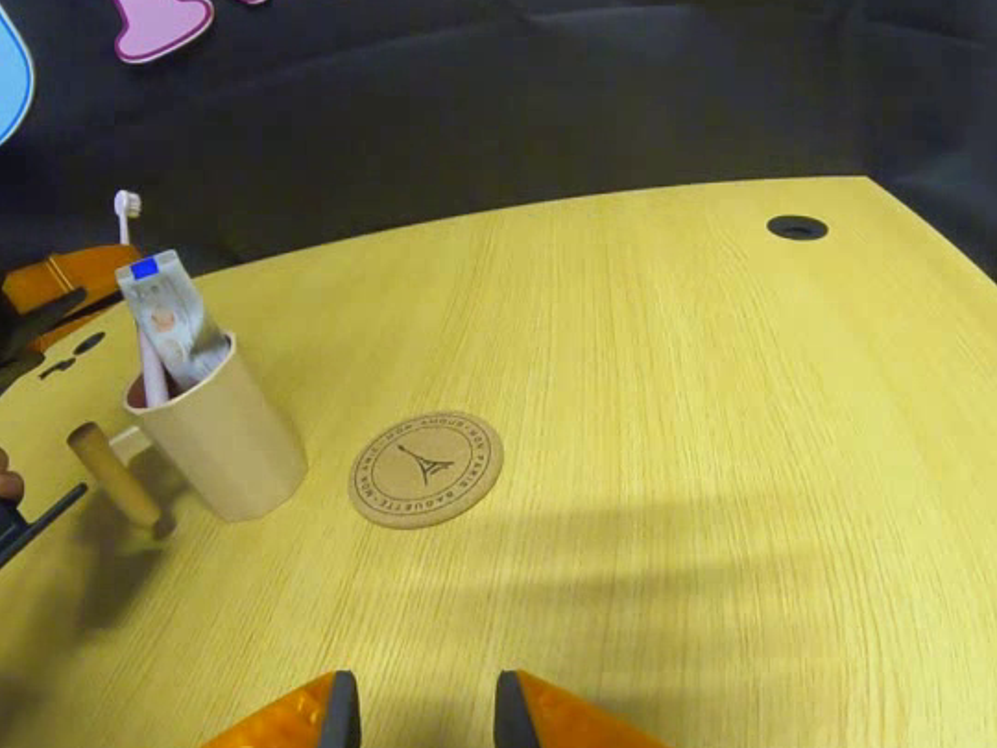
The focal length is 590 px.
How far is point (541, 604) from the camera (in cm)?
23.2
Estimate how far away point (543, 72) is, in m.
0.457
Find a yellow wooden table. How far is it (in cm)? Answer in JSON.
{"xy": [743, 481], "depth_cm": 24.4}
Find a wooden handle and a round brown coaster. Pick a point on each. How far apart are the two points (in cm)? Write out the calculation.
Wooden handle: at (111, 473), depth ≈ 31.8 cm
Round brown coaster: at (427, 468), depth ≈ 32.7 cm
Offset in the image plane ≈ 18.7 cm
Depth offset = 32.7 - 31.8 = 0.9 cm
Total distance = sqrt(offset in the image plane^2 + depth offset^2) = sqrt(18.7^2 + 0.9^2) = 18.7 cm
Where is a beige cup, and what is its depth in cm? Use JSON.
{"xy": [229, 449], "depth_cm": 31.8}
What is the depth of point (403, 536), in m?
0.292
